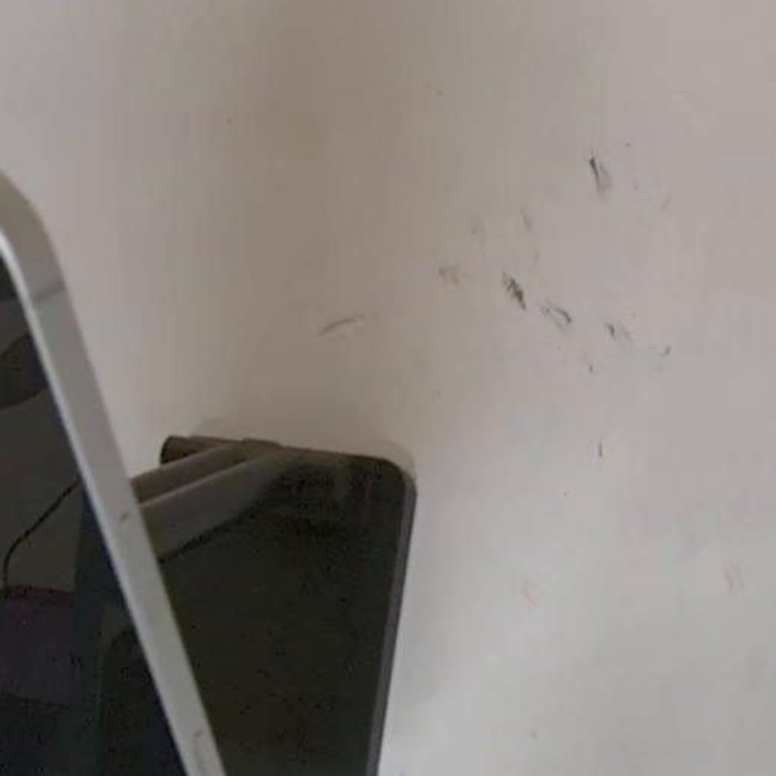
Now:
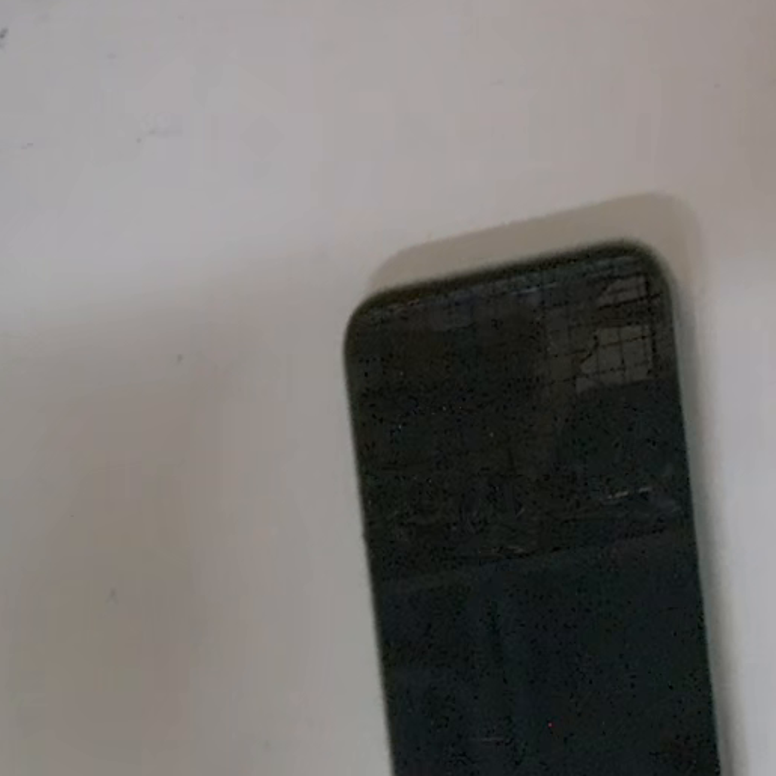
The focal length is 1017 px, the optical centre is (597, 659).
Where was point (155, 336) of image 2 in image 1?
out of view
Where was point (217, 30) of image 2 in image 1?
out of view
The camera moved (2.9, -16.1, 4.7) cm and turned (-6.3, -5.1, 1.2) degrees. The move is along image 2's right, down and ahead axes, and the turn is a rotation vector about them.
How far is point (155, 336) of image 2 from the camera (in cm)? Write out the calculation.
In image 1: out of view, so can't triangulate
Depth by eye ≈ 23.1 cm
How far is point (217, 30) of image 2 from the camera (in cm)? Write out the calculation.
In image 1: out of view, so can't triangulate
Depth by eye ≈ 22.6 cm
